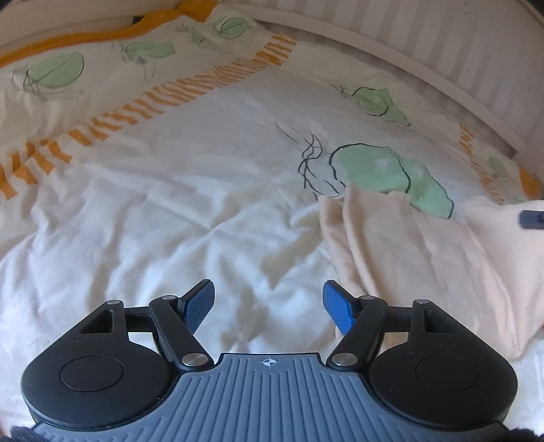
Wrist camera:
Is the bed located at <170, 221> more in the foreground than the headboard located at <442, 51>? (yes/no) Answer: Yes.
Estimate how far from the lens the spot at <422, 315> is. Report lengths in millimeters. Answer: The depth is 78 millimeters.
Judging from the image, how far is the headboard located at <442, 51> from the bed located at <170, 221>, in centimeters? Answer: About 118.6 centimeters apart.
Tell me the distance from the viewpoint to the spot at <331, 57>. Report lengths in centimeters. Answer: Approximately 72.6 centimeters.
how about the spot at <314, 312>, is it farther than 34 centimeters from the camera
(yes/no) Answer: No.
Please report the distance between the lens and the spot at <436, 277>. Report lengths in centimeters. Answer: Roughly 20.9 centimeters from the viewpoint.
